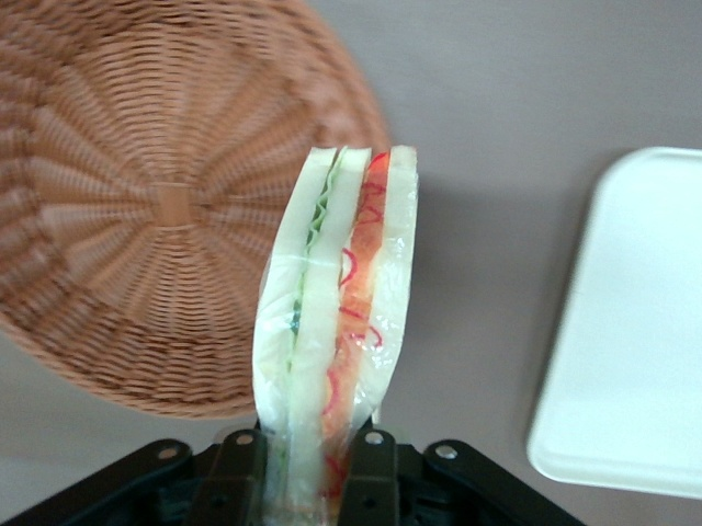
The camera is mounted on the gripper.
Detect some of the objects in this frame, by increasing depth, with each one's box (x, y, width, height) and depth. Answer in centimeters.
1. brown wicker basket: [0, 0, 388, 418]; 28.1 cm
2. white plastic tray: [528, 148, 174, 350]; 33.2 cm

